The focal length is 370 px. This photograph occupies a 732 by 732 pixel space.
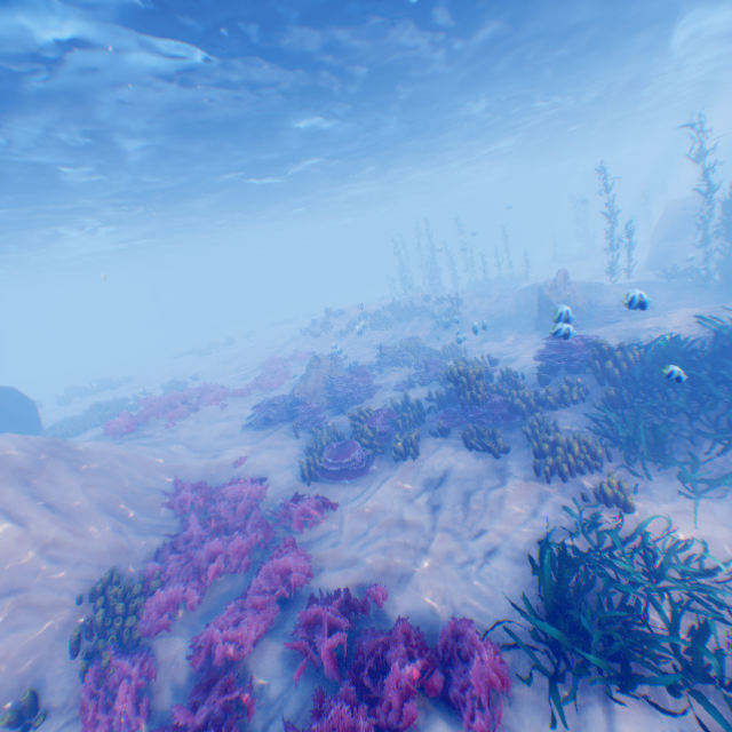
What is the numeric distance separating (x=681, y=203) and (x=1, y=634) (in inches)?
1567

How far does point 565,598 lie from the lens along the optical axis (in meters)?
5.43

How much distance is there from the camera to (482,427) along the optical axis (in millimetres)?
10703

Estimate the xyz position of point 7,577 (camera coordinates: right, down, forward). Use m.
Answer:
(-6.55, 3.85, 6.68)

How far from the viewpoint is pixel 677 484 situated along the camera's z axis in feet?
23.1

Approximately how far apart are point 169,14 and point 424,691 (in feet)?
50.5

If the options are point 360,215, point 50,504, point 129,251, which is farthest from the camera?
point 360,215

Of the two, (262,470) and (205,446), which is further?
(205,446)

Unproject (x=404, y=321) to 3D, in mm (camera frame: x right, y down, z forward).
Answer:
(2725, -3132, 26031)

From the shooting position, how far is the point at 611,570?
6121mm

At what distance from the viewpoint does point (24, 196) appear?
1928cm

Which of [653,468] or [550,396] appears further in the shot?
[550,396]

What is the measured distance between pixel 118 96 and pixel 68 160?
6229mm

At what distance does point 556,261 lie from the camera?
46281mm

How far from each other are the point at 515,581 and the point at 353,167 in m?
30.4

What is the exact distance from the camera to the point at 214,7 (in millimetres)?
9625

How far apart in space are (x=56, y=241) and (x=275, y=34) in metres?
30.2

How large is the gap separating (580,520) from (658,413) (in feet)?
11.8

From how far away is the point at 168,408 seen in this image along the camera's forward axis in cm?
1636

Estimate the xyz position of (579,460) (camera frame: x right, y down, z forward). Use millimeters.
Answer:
(4542, 2009, 7793)

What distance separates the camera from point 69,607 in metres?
6.85

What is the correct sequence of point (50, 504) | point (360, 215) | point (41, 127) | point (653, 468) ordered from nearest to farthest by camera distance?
point (653, 468) → point (50, 504) → point (41, 127) → point (360, 215)

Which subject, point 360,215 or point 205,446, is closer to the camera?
point 205,446
